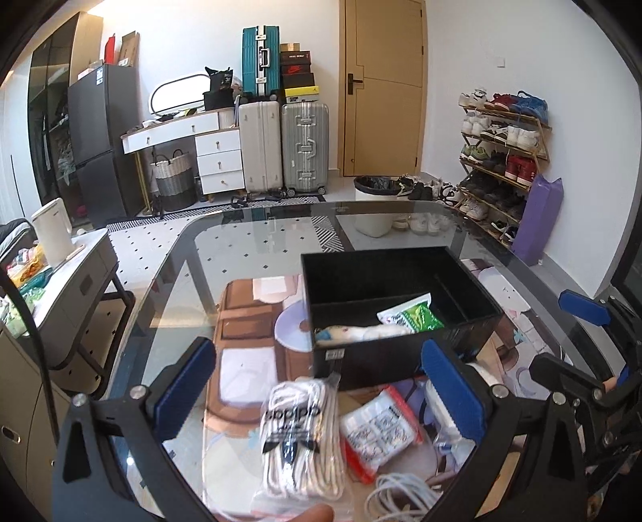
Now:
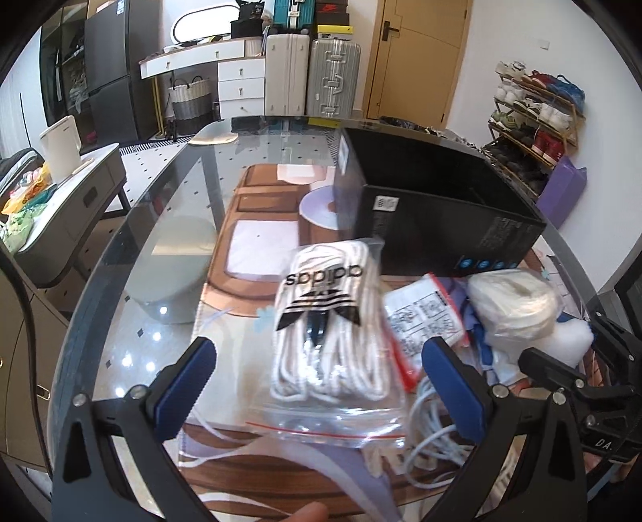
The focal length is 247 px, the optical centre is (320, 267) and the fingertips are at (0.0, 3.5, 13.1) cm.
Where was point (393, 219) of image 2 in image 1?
[344, 360]
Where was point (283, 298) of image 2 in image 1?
[265, 429]
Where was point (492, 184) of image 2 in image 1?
[454, 273]
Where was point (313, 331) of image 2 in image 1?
[287, 456]
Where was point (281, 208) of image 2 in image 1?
[259, 333]
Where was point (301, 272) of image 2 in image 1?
[276, 409]
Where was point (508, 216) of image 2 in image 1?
[458, 327]
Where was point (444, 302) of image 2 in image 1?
[397, 415]
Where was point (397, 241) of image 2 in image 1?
[354, 367]
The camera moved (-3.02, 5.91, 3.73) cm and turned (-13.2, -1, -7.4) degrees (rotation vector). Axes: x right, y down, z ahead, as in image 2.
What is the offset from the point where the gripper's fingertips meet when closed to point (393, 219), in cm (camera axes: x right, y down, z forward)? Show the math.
Match in image 1: (344, 360)
Lens distortion: too large to triangulate
Depth ≈ 14.3 cm
Right of the camera ≈ 4.4 cm
Down from the camera ≈ -2.9 cm
From the fingertips = (right, down, depth) − fingertips = (4.4, -2.9, 14.3) − (0.0, 3.5, 13.1) = (4.4, -6.4, 1.2) cm
Between the fingers? no
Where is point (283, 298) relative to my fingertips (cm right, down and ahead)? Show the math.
Match in image 1: (265, 429)
Lens distortion: too large to triangulate
Depth ≈ 13.6 cm
Right of the camera = (x − centre x) × depth / focal length = (283 − 320) × 13.6 / 247 = -2.0 cm
Down from the camera = (y − centre y) × depth / focal length = (298 − 267) × 13.6 / 247 = 1.7 cm
From the fingertips = (right, down, depth) − fingertips = (-2.0, 1.7, 13.6) − (0.0, 3.5, 13.1) = (-2.0, -1.8, 0.5) cm
Between the fingers? maybe
